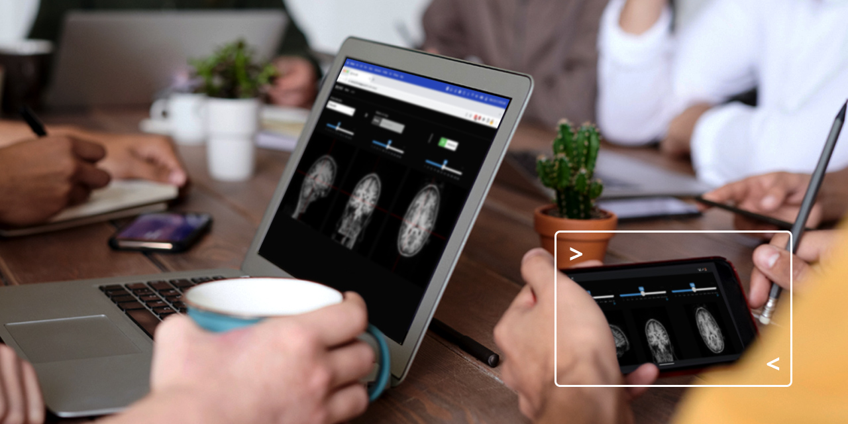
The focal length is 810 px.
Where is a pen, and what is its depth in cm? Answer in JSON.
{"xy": [748, 214], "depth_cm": 74.9}
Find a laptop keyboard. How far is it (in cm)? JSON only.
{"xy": [153, 299], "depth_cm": 56.8}
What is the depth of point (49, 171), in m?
0.72
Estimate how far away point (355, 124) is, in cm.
59.3
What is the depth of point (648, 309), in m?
0.51
